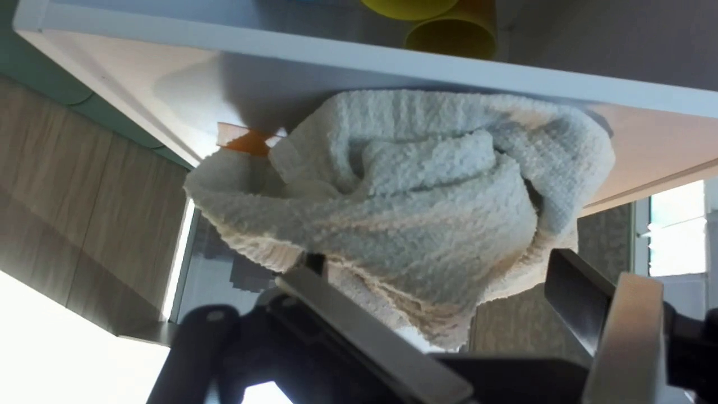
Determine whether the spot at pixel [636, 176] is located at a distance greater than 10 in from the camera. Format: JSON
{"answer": false}
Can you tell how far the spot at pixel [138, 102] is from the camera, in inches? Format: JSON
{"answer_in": 6.7}
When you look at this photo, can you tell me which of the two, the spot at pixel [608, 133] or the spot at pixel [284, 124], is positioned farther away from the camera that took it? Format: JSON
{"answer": "spot at pixel [284, 124]"}
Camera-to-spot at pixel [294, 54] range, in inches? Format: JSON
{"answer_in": 4.8}
